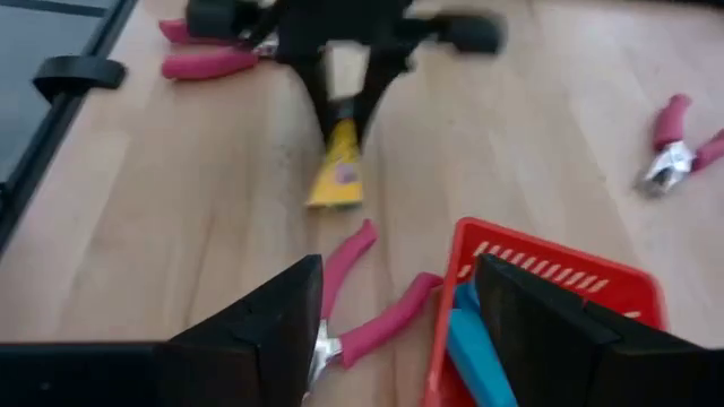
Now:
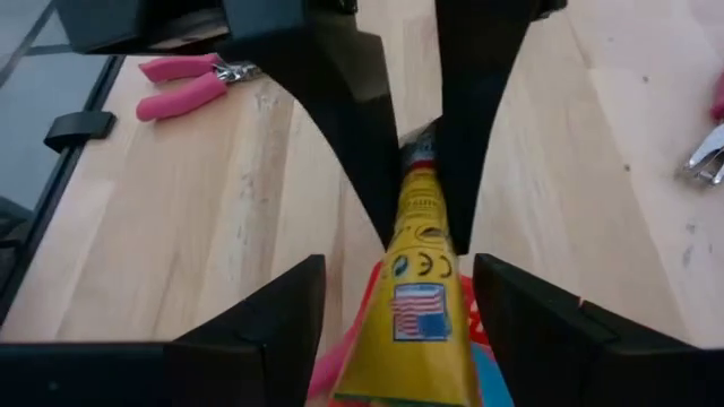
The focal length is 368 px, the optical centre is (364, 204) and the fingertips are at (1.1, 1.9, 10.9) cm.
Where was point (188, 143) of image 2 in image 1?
[215, 107]
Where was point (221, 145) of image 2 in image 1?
[253, 115]
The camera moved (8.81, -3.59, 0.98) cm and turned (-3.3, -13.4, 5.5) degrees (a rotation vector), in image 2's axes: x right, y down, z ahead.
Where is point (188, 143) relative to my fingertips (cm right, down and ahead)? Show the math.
Match in image 1: (215, 107)
Lens distortion: small
With the camera's turn undone = (215, 107) rotated by (3.3, 13.4, -5.5) degrees = (298, 101)
Shift in x = 298 − 188 = 110 px
Pixels from centre = 298 − 364 = -66 px
Depth = (focal length × move right − pixels from centre × move ahead) ÷ shift = (368 × 8.81 − (-66) × 0.98) ÷ 110 = (3242.08 − (-64.68)) ÷ 110 = 3306.76 ÷ 110 = 30.1 cm
Right of the camera ≈ -14.5 cm
Down from the camera ≈ -5.1 cm
From the fingertips = (right, down, depth) − fingertips = (-14.5, -5.1, 30.1) − (1.1, 1.9, 10.9) = (-15.6, -7.0, 19.2) cm
Would the fingertips close on that exact spot? no
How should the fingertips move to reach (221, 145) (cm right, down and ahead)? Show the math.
Match in image 1: (253, 115)
Lens distortion: small
With the camera's turn undone = (253, 115) rotated by (3.3, 13.4, -5.5) degrees = (333, 103)
Shift in x = 333 − 221 = 112 px
Pixels from centre = 333 − 364 = -31 px
Depth = (focal length × move right − pixels from centre × move ahead) ÷ shift = (368 × 8.81 − (-31) × 0.98) ÷ 112 = (3242.08 − (-30.38)) ÷ 112 = 3272.46 ÷ 112 = 29.2 cm
Right of the camera ≈ -11.5 cm
Down from the camera ≈ -4.7 cm
From the fingertips = (right, down, depth) − fingertips = (-11.5, -4.7, 29.2) − (1.1, 1.9, 10.9) = (-12.6, -6.6, 18.3) cm
Would the fingertips close on that exact spot? no
